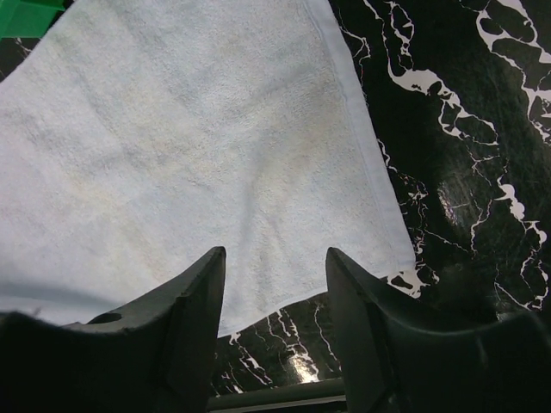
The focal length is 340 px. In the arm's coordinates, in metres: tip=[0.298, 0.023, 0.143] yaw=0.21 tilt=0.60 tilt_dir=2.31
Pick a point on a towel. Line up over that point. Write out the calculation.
Towel: at (173, 129)
Spot straight below the gripper: (331, 178)
Gap right in the picture ≈ -0.140 m
Gap up in the picture ≈ 0.034 m
Picture right, in the arm's axes = (cos(yaw), sin(yaw)) = (cos(0.21), sin(0.21)) = (0.978, 0.208)
Picture up, in the arm's axes = (-sin(yaw), cos(yaw)) = (-0.208, 0.978)
Move = gap right × picture right + gap up × picture up = -0.140 × (0.978, 0.208) + 0.034 × (-0.208, 0.978) = (-0.144, 0.004) m
New position = tip + move = (0.298, 0.023) + (-0.144, 0.004) = (0.154, 0.027) m
Length of the move = √((-0.144)² + 0.004²) = 0.144 m
Lined up before the move (within 0.02 m)? 0.144 ≥ 0.02, so no
